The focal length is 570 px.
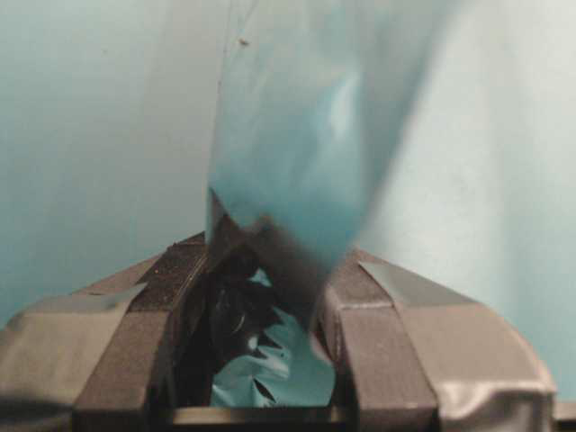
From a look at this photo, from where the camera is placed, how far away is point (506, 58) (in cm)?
21.8

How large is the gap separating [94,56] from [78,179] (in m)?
0.050

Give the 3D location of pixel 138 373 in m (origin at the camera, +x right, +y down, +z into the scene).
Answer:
(-0.018, 0.021, 0.073)

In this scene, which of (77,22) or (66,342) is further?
(77,22)

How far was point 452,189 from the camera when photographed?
18.8cm

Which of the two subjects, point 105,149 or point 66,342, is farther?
point 105,149

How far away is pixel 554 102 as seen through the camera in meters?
0.210

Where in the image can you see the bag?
[307,117]

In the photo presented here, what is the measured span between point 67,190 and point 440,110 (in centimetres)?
12.8

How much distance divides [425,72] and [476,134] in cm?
3.2

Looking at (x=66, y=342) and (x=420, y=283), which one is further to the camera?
(x=420, y=283)

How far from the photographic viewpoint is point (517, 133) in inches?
7.91

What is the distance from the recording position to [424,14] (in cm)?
22.7

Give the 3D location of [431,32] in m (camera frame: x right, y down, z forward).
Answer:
(0.060, -0.070, 0.223)

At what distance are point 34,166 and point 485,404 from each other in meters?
0.151

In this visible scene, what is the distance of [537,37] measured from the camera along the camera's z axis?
22.6 cm

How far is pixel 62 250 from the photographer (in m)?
0.163

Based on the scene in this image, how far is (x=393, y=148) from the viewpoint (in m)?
0.196
